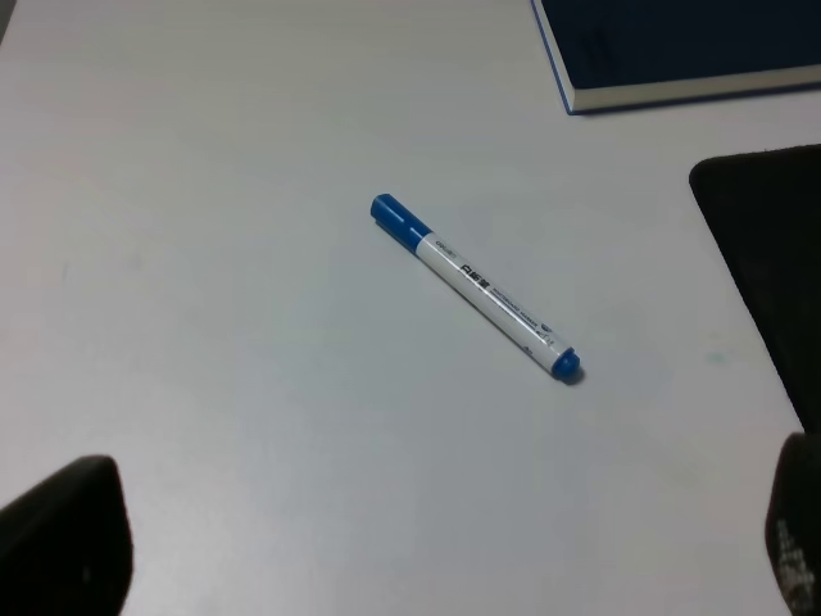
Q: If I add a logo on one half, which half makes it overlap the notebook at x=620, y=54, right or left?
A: right
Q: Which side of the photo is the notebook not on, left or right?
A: left
